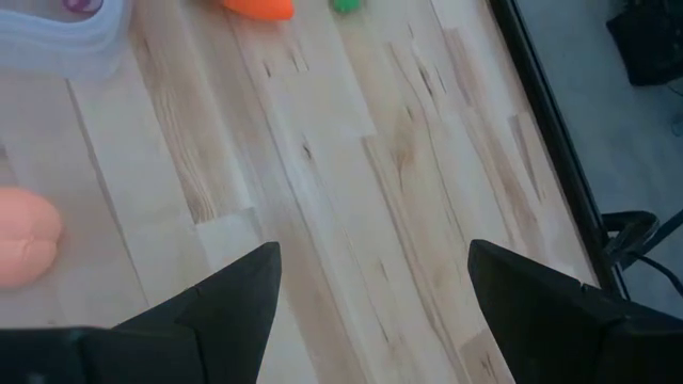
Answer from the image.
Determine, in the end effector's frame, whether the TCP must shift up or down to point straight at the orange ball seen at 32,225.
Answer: down
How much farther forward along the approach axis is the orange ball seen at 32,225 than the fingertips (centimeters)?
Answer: 6.9 cm
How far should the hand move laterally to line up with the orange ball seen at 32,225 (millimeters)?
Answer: left by 176 mm
